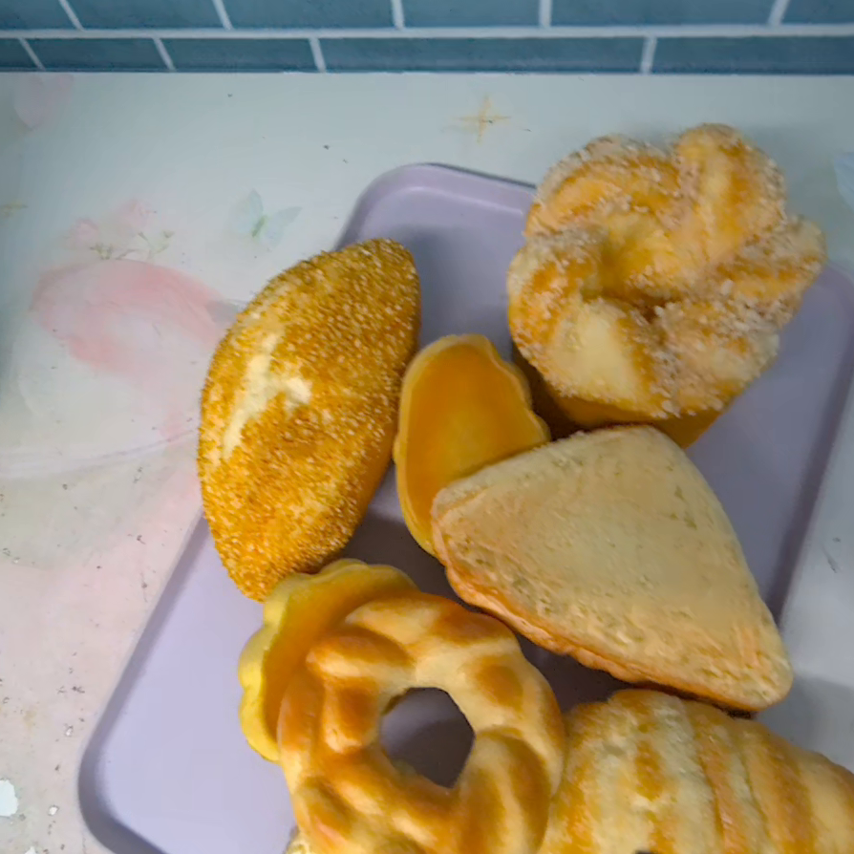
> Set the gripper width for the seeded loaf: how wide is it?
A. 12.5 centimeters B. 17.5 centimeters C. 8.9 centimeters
C
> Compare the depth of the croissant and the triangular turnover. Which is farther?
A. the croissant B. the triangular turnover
B
